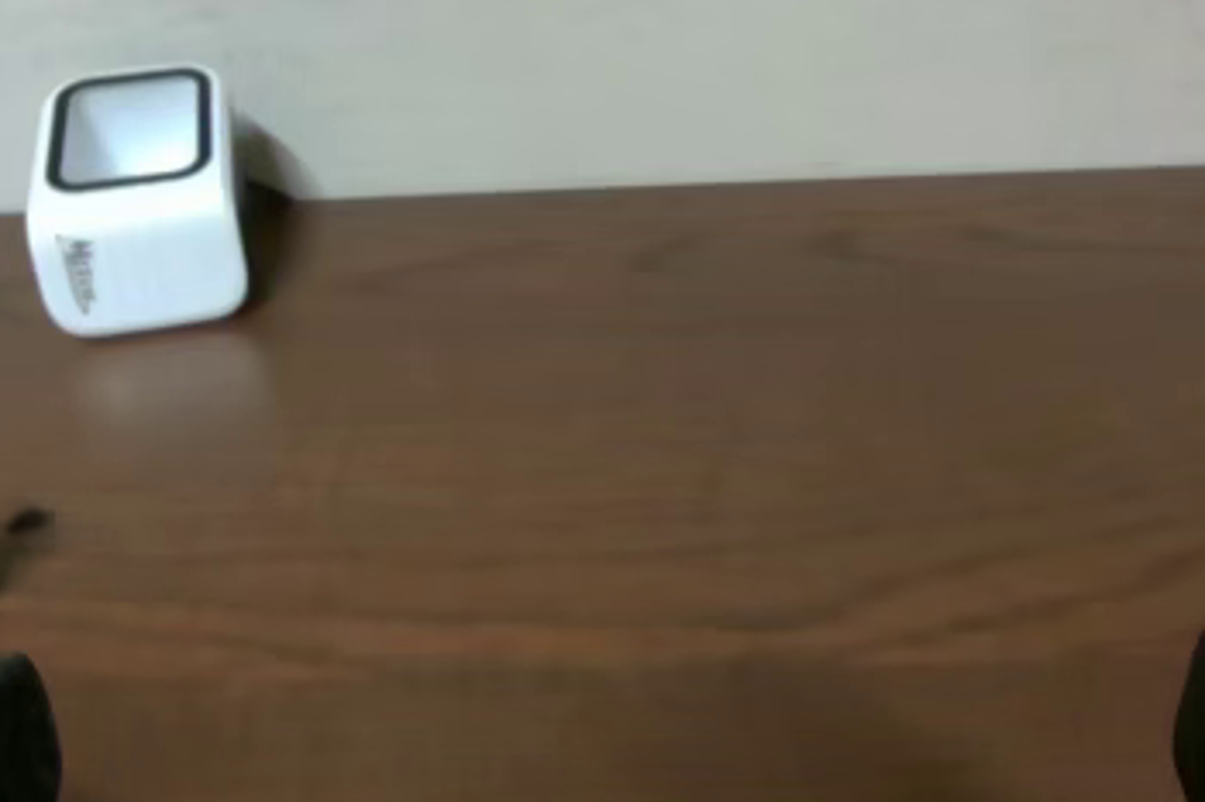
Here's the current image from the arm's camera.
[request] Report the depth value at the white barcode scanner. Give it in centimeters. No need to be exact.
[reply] 50 cm
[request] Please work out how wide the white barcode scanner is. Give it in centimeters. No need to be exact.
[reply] 9 cm
